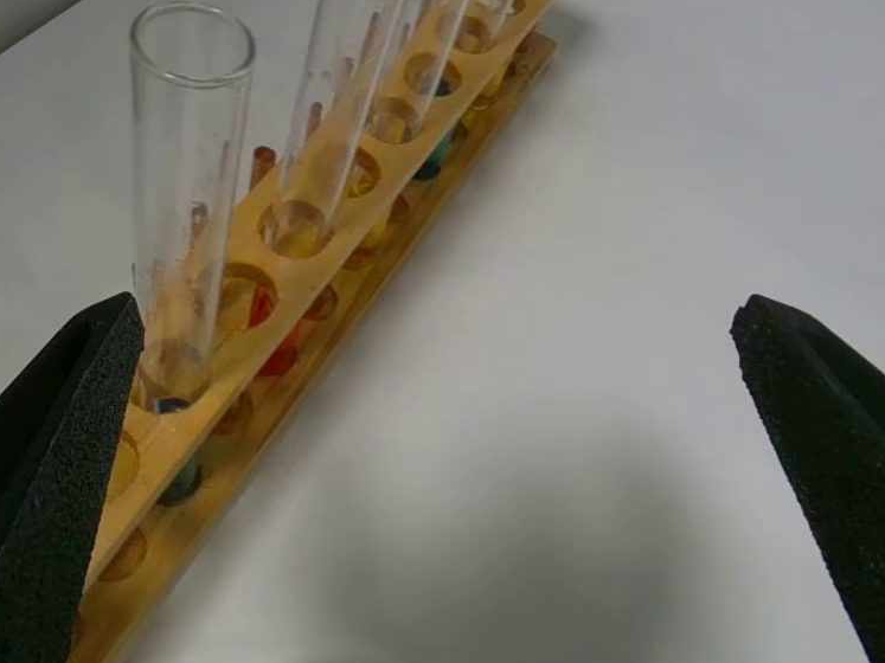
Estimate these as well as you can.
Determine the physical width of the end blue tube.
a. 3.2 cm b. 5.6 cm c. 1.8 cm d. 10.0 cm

c. 1.8 cm

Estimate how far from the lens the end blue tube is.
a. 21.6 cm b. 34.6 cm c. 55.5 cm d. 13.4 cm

d. 13.4 cm

